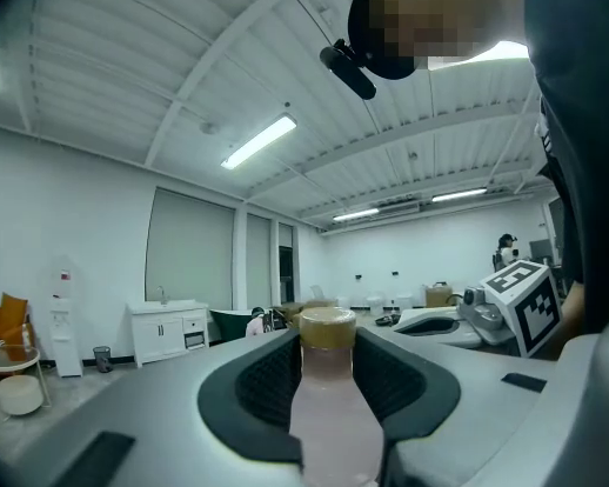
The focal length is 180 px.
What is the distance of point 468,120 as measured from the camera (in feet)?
4.578

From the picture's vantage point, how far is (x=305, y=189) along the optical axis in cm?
393.1

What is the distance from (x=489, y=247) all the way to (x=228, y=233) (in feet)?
22.128

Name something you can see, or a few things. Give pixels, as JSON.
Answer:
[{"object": "pale pink bottle", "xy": [329, 418]}]

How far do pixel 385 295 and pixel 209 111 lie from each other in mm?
5929

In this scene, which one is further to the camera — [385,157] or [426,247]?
[426,247]

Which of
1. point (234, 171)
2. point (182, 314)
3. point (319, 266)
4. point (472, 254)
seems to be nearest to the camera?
point (182, 314)

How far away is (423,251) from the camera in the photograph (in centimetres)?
456.2

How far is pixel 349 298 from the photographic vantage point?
5797mm

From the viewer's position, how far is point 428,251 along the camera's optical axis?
447.8 centimetres

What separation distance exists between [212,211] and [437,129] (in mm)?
4103

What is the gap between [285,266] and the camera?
5.150 m

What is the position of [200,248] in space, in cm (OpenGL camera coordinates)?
(-199.6, -9.7, -319.6)

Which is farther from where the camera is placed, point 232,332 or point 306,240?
point 306,240

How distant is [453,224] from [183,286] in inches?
262.06

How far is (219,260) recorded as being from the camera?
11.454 ft

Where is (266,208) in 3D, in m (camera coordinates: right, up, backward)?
(-1.018, 0.918, -4.646)

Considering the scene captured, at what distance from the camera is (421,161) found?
271.2cm
